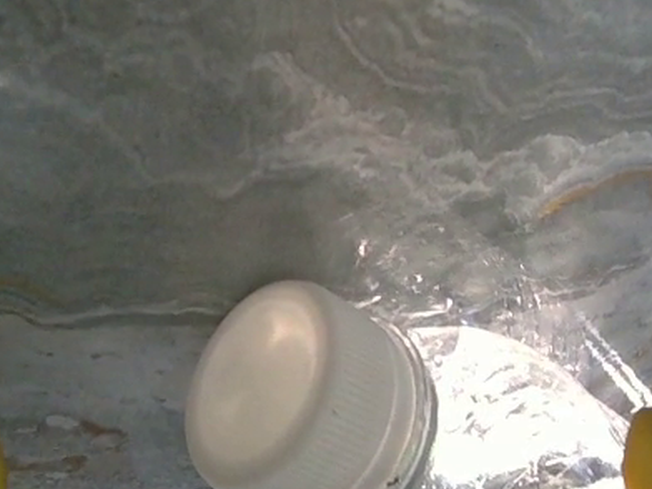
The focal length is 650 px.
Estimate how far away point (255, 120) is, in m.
0.08
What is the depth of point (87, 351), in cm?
10.1
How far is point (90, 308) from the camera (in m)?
0.10
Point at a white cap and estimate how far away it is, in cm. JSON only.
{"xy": [311, 406], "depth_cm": 8.6}
